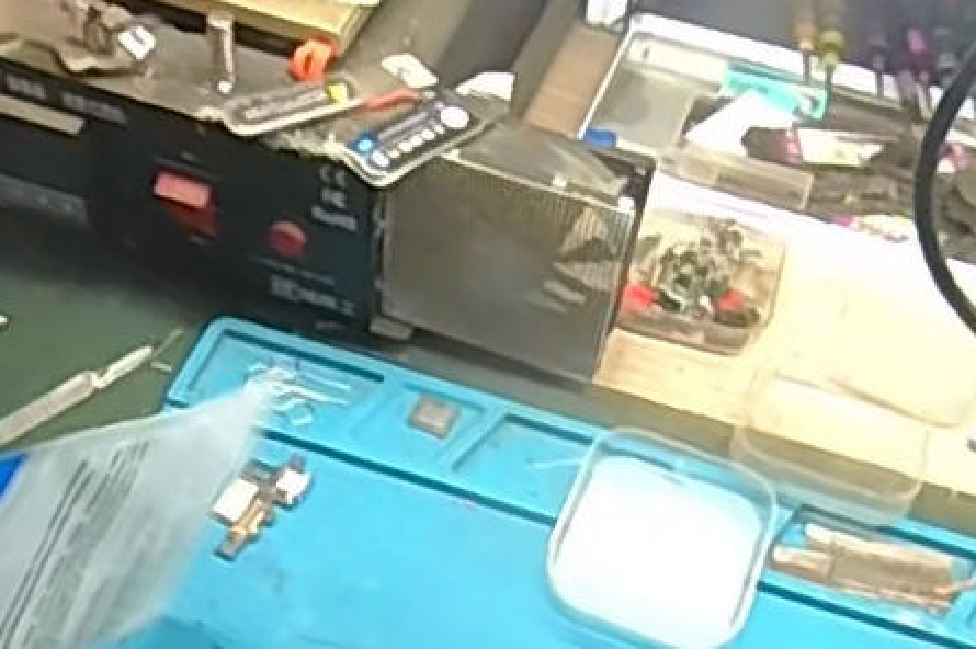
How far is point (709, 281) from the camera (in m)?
0.50
